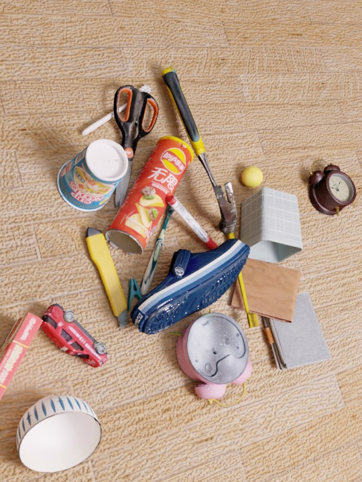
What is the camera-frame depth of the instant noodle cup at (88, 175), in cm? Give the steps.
Edge pixels: (64, 200), (125, 152)
True size across the line of sight ≈ 12.6 cm
Size in pixels = √((125 - 64)² + (200 - 152)²) = 78 px
Focal length ≈ 620 px
Depth = focal length · true size / size in pixels = 620 · 12.6 / 78 = 100.2 cm
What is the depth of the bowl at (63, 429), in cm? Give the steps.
Edge pixels: (16, 433), (101, 433)
True size across the line of sight ≈ 11.9 cm
Size in pixels = 101 - 16 = 85 px
Depth = focal length · true size / size in pixels = 620 · 11.9 / 85 = 86.8 cm
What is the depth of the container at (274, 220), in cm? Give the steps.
Edge pixels: (271, 188), (271, 263)
True size across the line of sight ≈ 13.7 cm
Size in pixels = 263 - 188 = 75 px
Depth = focal length · true size / size in pixels = 620 · 13.7 / 75 = 113.3 cm
